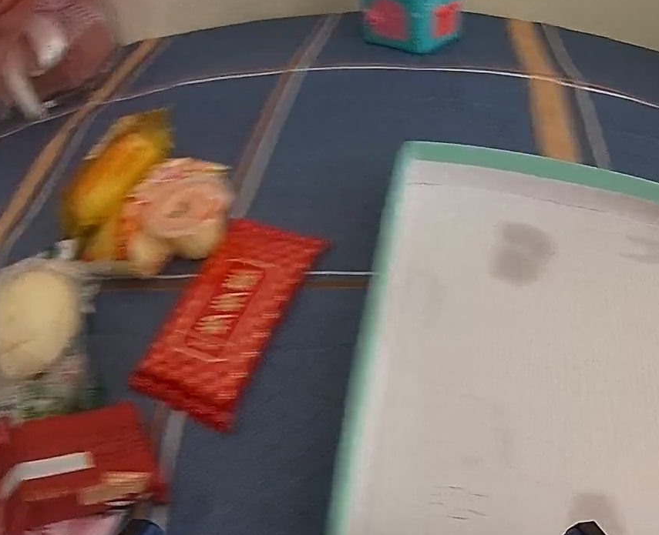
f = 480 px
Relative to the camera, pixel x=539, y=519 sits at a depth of 16 cm.
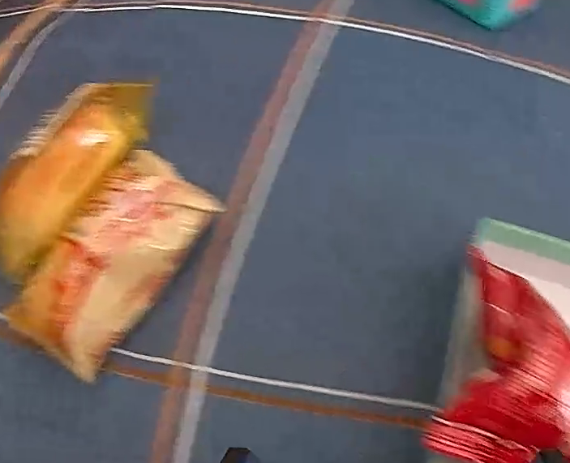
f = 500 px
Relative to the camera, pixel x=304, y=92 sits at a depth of 27 cm.
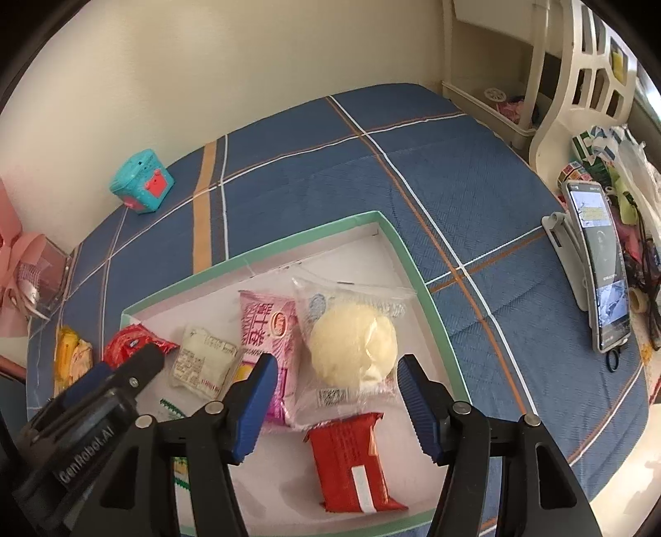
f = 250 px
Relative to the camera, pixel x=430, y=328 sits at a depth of 17 cm.
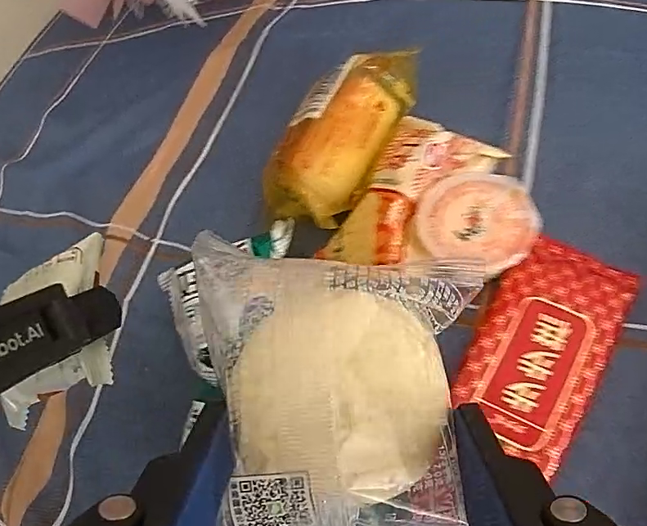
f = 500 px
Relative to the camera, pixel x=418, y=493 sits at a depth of 11 cm.
